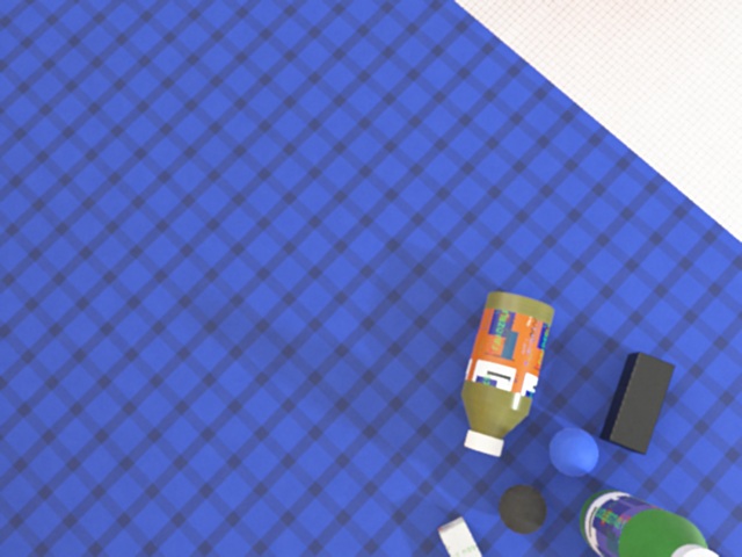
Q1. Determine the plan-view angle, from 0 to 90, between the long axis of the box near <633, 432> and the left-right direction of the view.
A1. 68°

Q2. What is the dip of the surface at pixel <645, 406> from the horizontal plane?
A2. 0°

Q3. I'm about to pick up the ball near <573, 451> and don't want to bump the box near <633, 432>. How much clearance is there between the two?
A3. 0.9 cm

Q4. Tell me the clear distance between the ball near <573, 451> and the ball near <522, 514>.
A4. 2.5 cm

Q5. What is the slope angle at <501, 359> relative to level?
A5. 15°

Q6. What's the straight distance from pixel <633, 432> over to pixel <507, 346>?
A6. 13.0 cm

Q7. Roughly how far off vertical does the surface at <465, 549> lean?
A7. 90°

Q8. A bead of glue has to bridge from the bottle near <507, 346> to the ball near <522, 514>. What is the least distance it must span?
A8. 2.8 cm

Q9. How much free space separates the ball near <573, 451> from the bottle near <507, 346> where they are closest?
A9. 3.0 cm

